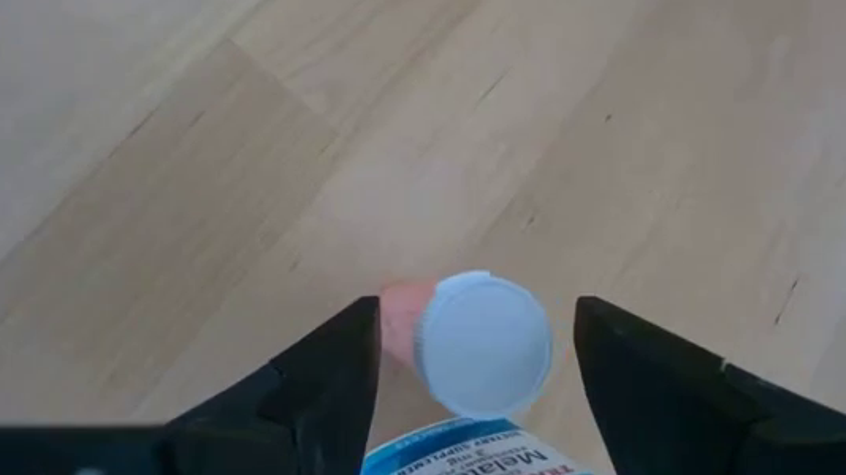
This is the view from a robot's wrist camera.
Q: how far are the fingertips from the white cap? 1.5 centimetres
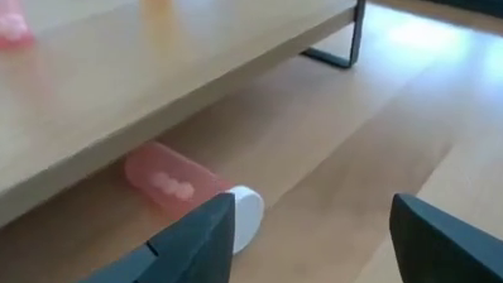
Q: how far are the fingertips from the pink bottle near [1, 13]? 19.7 centimetres
